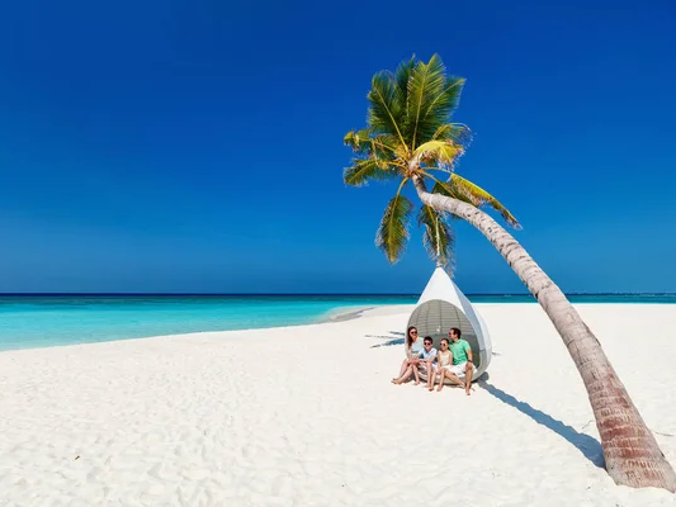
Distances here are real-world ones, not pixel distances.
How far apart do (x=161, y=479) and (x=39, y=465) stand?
1307 millimetres

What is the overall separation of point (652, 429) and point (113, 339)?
1685 centimetres

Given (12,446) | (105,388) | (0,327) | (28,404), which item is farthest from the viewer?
(0,327)

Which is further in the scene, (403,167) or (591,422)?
(403,167)

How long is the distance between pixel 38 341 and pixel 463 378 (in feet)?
51.7

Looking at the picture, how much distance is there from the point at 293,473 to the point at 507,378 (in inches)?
200

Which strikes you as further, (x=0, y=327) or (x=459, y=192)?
(x=0, y=327)

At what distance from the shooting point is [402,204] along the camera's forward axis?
11.0 metres

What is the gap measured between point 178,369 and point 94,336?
35.1 ft

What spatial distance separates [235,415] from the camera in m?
5.28

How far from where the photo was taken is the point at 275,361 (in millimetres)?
9163

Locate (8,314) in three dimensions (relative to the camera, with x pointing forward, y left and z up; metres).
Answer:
(27.94, 24.23, -4.52)

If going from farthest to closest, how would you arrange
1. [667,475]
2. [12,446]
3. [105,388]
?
1. [105,388]
2. [12,446]
3. [667,475]

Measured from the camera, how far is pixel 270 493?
3290mm

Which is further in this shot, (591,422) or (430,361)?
(430,361)

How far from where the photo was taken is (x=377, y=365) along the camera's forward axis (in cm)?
866

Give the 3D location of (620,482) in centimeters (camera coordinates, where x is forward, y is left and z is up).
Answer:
(329, -236, -191)

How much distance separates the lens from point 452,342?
23.0 feet

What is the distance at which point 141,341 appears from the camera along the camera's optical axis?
1288 centimetres

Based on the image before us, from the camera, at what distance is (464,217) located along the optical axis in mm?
5887

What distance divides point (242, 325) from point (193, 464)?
18708mm

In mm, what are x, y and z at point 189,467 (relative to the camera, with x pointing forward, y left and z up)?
(3736, 1440, -2077)

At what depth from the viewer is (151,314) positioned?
99.0 feet
